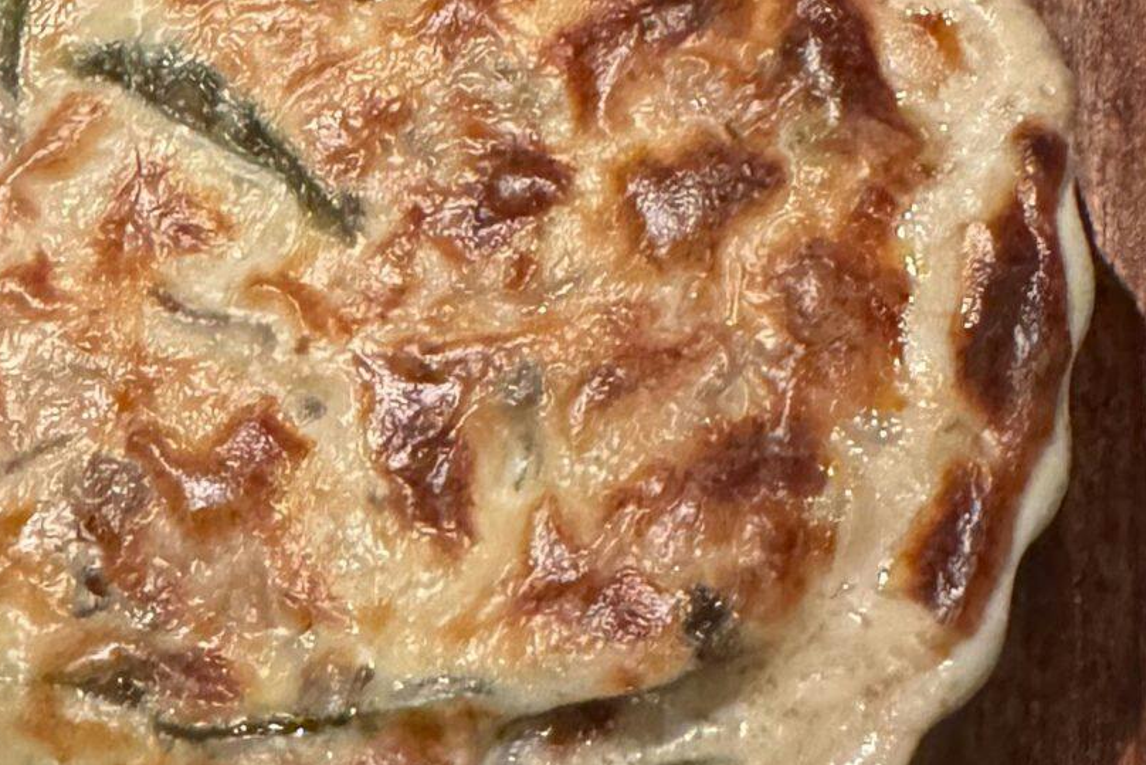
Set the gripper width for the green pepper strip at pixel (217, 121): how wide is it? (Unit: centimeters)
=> 0.6 centimetres.
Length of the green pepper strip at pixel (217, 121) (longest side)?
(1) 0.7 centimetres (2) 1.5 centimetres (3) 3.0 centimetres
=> 3
